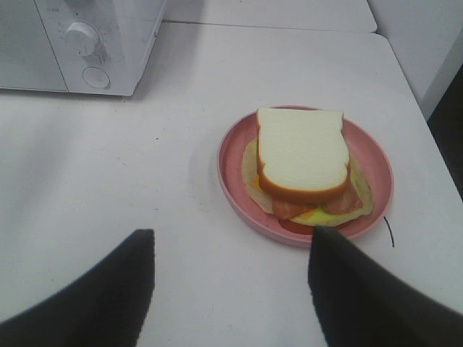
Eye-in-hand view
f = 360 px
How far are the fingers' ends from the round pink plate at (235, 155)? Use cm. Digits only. 33.0
